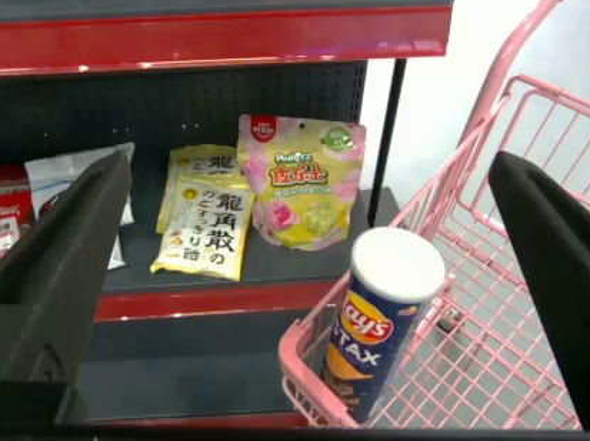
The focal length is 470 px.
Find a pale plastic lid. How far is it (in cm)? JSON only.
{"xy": [397, 263], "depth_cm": 32.7}
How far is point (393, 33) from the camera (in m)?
0.39
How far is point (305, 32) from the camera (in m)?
0.38
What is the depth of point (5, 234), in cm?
70.5
